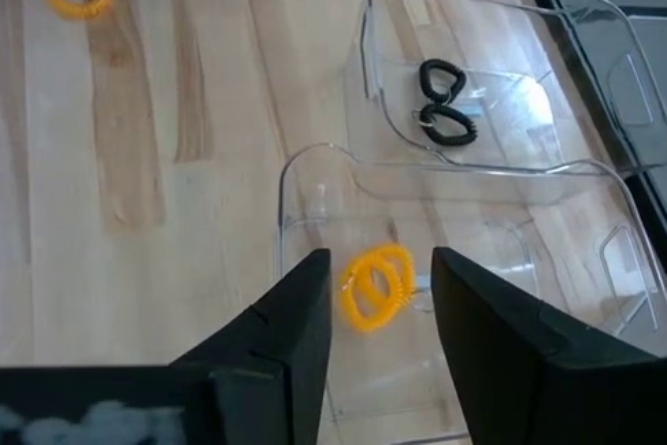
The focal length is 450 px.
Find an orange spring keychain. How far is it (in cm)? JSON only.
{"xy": [380, 259], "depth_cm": 34.0}
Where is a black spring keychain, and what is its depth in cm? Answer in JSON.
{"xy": [437, 108], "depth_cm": 42.3}
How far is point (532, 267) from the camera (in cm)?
40.0
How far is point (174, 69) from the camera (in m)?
0.375
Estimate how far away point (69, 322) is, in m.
0.286
